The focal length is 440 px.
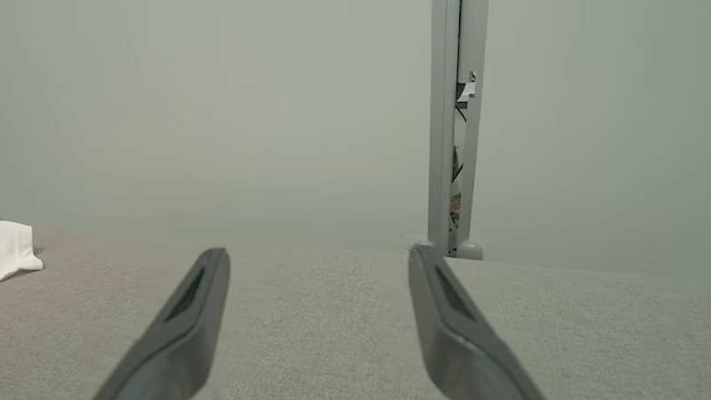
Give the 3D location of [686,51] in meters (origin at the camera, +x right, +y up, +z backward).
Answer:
(0.398, 0.178, -0.569)

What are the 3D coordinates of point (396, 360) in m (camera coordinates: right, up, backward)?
(0.026, -0.105, -0.288)

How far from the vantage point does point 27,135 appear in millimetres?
820

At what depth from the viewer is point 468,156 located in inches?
26.69

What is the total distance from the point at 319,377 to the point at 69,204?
824mm

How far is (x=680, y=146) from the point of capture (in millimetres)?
609

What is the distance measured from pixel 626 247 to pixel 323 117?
48.6 cm

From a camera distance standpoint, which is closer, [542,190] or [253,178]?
[542,190]

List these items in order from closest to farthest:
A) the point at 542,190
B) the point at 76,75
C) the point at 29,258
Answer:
the point at 29,258
the point at 542,190
the point at 76,75

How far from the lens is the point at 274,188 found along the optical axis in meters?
0.75

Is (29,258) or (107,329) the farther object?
(29,258)

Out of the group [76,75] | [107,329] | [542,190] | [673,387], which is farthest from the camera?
[76,75]

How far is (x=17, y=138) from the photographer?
0.83 metres

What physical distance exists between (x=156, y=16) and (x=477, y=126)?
1.714 ft

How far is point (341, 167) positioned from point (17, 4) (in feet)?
2.08

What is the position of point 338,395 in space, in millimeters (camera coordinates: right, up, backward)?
(-10, -117, -260)

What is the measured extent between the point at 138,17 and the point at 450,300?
0.77 meters

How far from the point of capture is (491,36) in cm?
61.2

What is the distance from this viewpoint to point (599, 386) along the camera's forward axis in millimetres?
270

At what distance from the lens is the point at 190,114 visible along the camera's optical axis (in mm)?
734

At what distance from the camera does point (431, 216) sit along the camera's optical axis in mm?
719

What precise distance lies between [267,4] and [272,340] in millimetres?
515

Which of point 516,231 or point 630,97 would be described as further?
point 516,231
